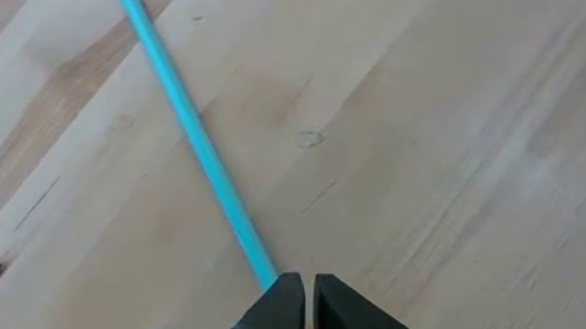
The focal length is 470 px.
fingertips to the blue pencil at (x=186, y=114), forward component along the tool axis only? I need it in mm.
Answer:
The forward offset of the blue pencil at (x=186, y=114) from the gripper's fingertips along the gripper's axis is 92 millimeters.
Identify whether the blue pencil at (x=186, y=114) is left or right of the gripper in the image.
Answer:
Relative to the gripper, the blue pencil at (x=186, y=114) is on the left.
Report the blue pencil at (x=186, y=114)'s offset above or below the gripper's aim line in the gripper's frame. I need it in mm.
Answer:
In gripper coordinates, the vertical delta from the gripper's pointing axis to the blue pencil at (x=186, y=114) is 29 millimeters up.
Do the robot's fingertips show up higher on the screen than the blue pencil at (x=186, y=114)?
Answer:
No.
